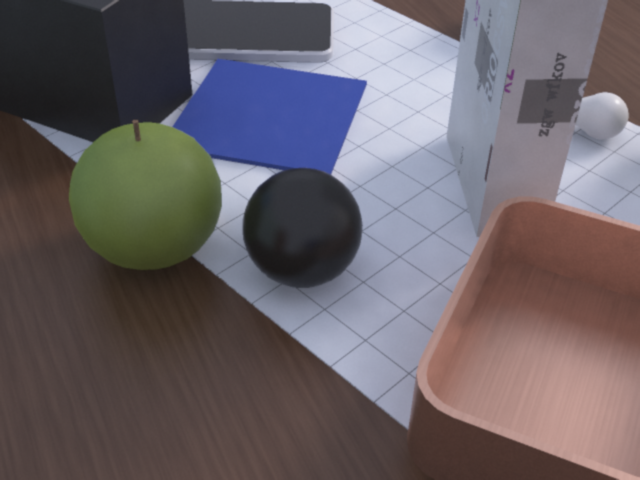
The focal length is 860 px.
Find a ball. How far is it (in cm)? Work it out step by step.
Position in the image: (302, 227)
Endpoints: (242, 228), (362, 228)
Span in pixels = 362 - 242 = 120 px
Actual span ≈ 5.5 cm
Depth = focal length · actual span / span in pixels = 860 · 5.5 / 120 = 39.4 cm
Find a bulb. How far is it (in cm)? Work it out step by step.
Position in the image: (602, 115)
Endpoints: (602, 93), (602, 139)
Span in pixels = 139 - 93 = 46 px
Actual span ≈ 2.6 cm
Depth = focal length · actual span / span in pixels = 860 · 2.6 / 46 = 48.6 cm
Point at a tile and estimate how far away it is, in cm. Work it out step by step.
Position in the image: (271, 115)
Endpoints: (187, 105), (349, 128)
Span in pixels = √((349 - 187)² + (128 - 105)²) = 164 px
Actual span ≈ 10.1 cm
Depth = focal length · actual span / span in pixels = 860 · 10.1 / 164 = 53.0 cm
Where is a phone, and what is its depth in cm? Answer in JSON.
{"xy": [259, 31], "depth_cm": 58.3}
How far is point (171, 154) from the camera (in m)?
0.387
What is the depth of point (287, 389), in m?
0.370
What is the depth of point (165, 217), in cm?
38.1
